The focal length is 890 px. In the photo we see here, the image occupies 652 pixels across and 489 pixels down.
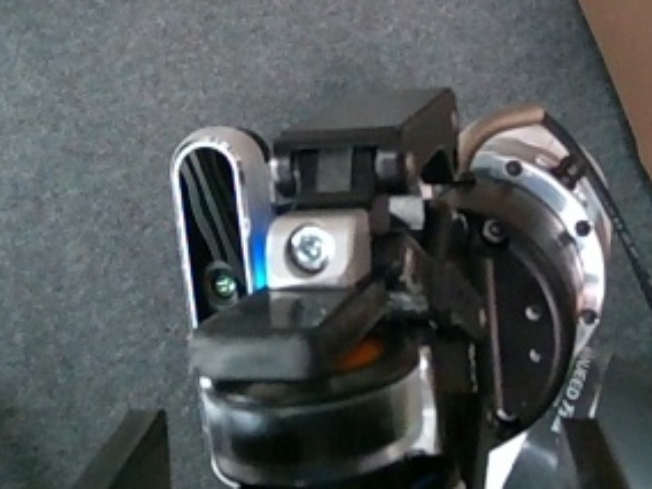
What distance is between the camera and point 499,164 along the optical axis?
316 mm

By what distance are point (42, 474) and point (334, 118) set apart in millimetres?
1334

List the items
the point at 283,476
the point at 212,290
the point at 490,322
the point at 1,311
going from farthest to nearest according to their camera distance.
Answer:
the point at 1,311 > the point at 212,290 > the point at 490,322 > the point at 283,476

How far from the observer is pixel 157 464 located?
0.158 m

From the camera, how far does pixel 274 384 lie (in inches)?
8.51

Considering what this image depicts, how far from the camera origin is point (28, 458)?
4.862ft

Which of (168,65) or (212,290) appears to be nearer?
(212,290)

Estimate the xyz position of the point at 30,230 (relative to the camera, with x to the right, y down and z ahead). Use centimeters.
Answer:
(-44.1, -2.6, 140.3)

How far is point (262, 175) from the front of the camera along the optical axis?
31.7 cm

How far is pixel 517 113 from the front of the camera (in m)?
0.357

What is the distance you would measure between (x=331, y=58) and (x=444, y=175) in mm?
1083

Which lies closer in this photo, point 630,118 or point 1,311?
point 630,118

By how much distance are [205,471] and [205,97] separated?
591 mm

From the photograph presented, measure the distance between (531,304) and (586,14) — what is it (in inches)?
44.57

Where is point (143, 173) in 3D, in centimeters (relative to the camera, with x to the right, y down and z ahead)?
(-27.3, -11.1, 138.3)

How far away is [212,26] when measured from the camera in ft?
4.384

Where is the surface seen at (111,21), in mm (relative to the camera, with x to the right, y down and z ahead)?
(-318, -334, 1335)

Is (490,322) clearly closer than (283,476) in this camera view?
No

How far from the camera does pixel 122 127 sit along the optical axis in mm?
1368

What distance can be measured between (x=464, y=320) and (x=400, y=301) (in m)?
0.038

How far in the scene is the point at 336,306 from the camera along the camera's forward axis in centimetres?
22.6

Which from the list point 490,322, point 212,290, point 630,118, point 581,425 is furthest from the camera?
point 630,118

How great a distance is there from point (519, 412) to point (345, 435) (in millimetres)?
109
